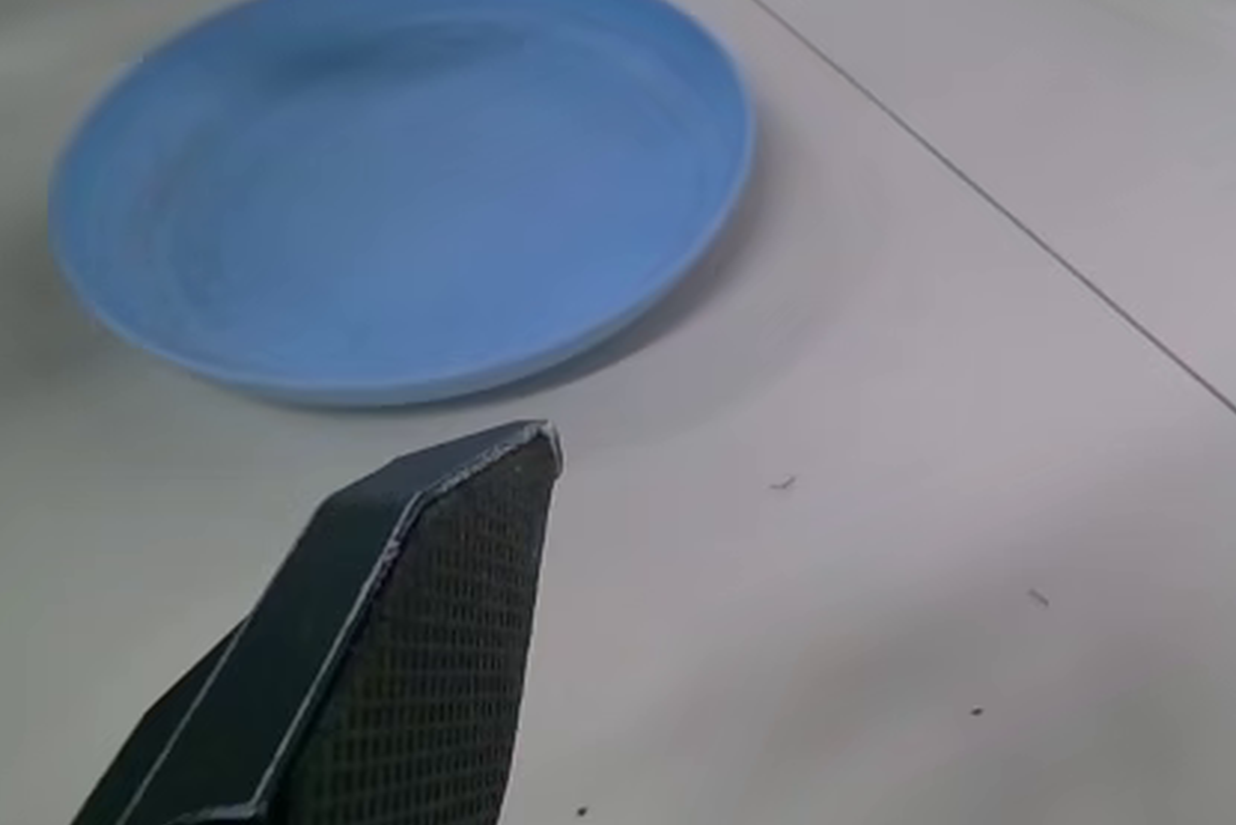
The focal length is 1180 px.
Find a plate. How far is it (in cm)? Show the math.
Position in the image: (397, 186)
Edges: (55, 181), (743, 181)
Apparent size = 743 - 55 = 688 px
True size ≈ 19.6 cm
Depth = focal length · true size / apparent size = 1180 · 19.6 / 688 = 33.6 cm
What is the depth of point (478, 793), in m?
0.082
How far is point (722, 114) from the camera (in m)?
0.367
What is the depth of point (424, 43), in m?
0.398
